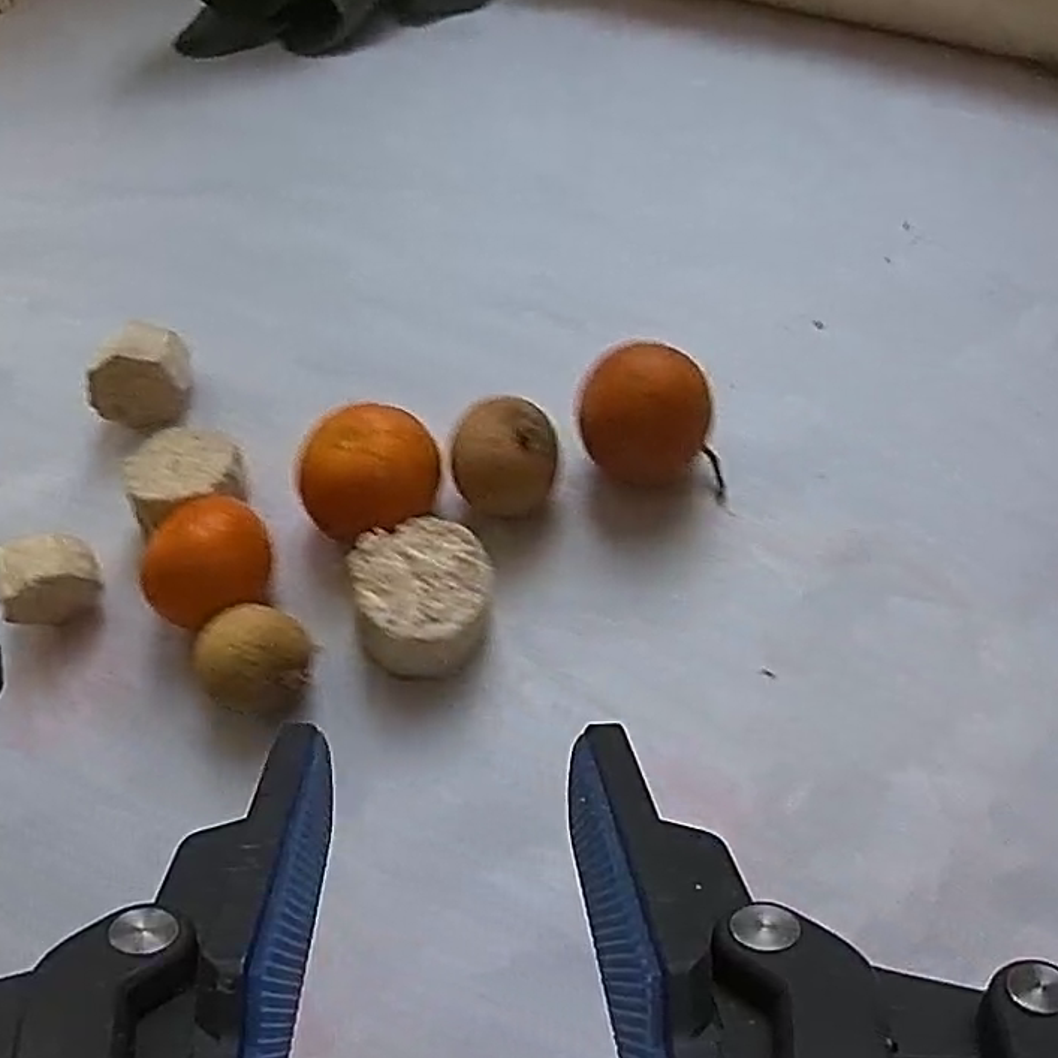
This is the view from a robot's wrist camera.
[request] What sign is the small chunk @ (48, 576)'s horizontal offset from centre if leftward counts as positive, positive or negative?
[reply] Positive
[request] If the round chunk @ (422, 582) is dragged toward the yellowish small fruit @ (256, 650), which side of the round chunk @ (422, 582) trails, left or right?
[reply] Right
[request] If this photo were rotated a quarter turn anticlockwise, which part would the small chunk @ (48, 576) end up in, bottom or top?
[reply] Bottom
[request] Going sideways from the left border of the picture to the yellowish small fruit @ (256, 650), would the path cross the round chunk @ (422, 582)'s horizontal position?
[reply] No
